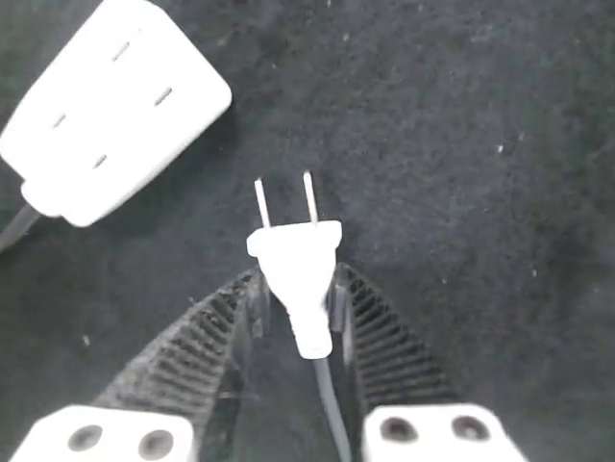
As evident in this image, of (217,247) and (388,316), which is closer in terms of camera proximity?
(388,316)

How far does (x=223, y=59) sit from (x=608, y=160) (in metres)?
0.101

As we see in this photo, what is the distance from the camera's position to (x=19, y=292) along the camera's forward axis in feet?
0.428

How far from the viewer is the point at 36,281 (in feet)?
0.424

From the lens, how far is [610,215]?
11.6 centimetres

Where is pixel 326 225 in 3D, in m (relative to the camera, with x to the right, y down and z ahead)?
(0.006, 0.000, 0.117)

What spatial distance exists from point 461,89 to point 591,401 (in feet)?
0.339

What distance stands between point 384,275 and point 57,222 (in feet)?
0.307

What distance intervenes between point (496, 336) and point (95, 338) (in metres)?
0.120

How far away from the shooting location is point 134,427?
73 millimetres

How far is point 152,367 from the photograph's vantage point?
8.9cm

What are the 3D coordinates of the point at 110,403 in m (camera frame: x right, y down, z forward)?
(-0.035, 0.033, 0.080)

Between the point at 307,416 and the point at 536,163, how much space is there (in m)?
0.100

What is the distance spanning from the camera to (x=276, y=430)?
14.1 centimetres

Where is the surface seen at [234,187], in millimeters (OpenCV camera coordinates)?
(-18, -10, 118)

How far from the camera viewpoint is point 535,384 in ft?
0.434

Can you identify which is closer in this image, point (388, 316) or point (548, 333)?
point (388, 316)

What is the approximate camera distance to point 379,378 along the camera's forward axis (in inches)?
3.39

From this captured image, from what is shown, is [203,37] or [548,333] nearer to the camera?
[203,37]

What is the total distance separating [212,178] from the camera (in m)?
0.118
